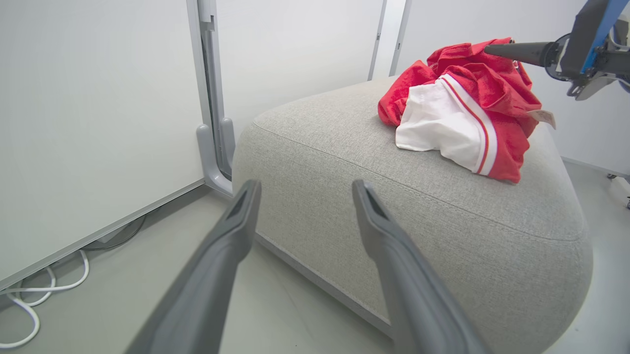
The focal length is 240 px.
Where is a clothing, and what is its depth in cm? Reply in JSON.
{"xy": [458, 102], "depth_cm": 30.2}
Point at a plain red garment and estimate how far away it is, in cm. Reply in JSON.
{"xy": [497, 85], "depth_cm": 27.6}
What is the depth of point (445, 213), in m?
0.27
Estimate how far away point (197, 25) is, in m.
0.54
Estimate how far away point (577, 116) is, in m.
1.01
